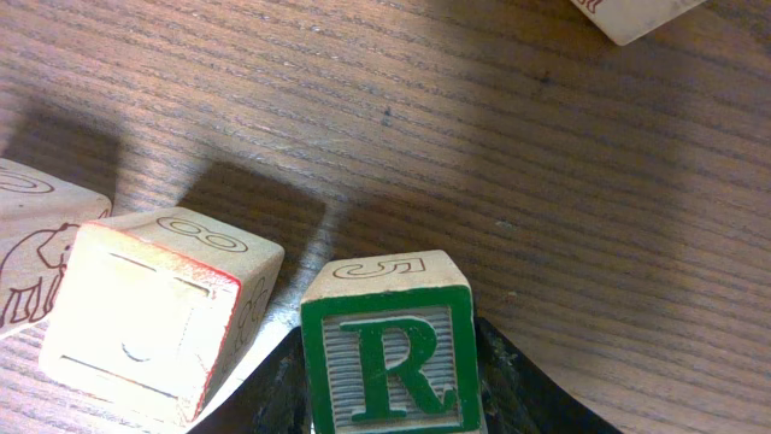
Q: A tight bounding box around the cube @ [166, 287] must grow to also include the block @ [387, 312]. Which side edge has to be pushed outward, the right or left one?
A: right
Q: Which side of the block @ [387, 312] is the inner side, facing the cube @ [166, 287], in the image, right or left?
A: left
